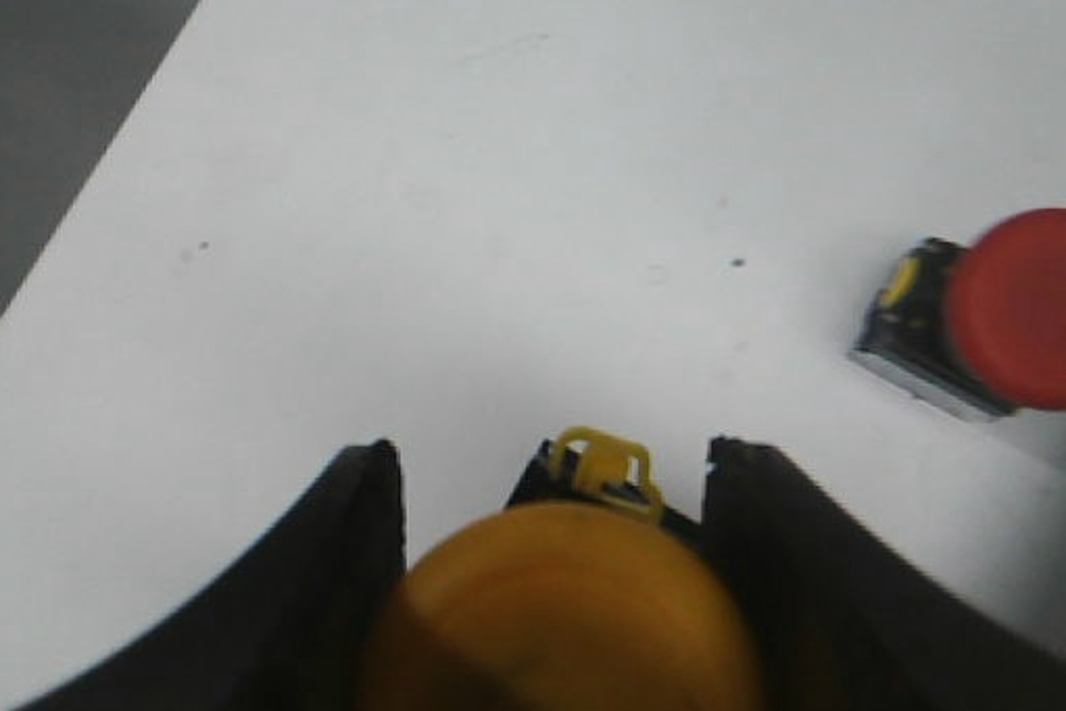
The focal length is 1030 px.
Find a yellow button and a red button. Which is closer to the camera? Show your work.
Yellow button: at (560, 670), depth ≈ 9.1 cm
Red button: at (1031, 311), depth ≈ 19.0 cm
Compare the depths: 9.1 < 19.0
Closer: yellow button
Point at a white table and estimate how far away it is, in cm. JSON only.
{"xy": [568, 138], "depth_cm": 27.5}
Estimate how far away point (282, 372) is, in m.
0.269
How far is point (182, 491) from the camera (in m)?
0.266
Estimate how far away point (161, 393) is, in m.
0.269
